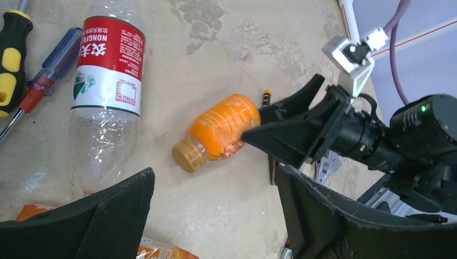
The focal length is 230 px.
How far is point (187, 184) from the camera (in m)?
0.310
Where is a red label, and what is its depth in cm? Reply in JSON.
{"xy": [113, 42], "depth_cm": 22.0}
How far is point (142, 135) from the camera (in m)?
0.286
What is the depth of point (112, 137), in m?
0.220
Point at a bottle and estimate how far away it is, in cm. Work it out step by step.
Pixel: (212, 143)
Edges: (176, 161), (256, 108)
Span in the image = sqrt((256 - 176)^2 + (161 - 108)^2) = 96 px
Actual span: about 11.7 cm
Distance = focal length * actual span / span in the image = 230 * 11.7 / 96 = 28.0 cm
